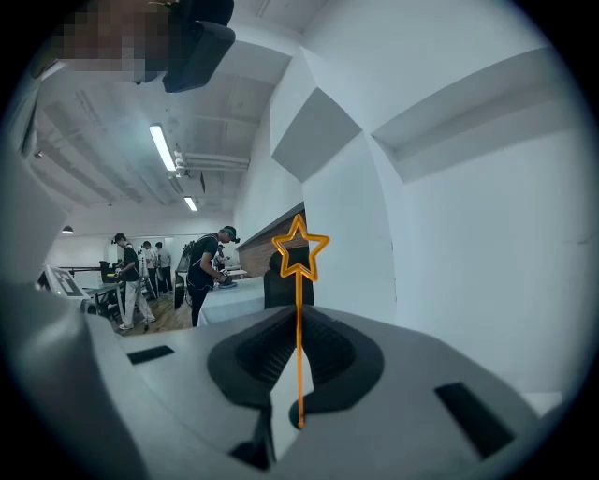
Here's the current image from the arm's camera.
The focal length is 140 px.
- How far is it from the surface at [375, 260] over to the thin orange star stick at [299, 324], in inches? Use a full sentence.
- distance from the surface at [375, 260] to the thin orange star stick at [299, 324] is roughly 13.6 inches
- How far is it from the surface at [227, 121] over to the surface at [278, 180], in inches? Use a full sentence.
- distance from the surface at [227, 121] to the surface at [278, 180] is roughly 58.4 inches
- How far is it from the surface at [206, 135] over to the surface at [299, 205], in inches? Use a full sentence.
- distance from the surface at [206, 135] to the surface at [299, 205] is roughly 90.8 inches
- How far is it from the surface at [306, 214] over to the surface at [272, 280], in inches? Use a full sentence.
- distance from the surface at [306, 214] to the surface at [272, 280] is roughly 23.2 inches
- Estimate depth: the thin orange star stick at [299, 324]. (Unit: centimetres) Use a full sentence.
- In this image, the depth of the thin orange star stick at [299, 324] is roughly 9.9 centimetres.
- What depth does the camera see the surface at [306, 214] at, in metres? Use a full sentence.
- The surface at [306, 214] is at a depth of 0.687 metres.
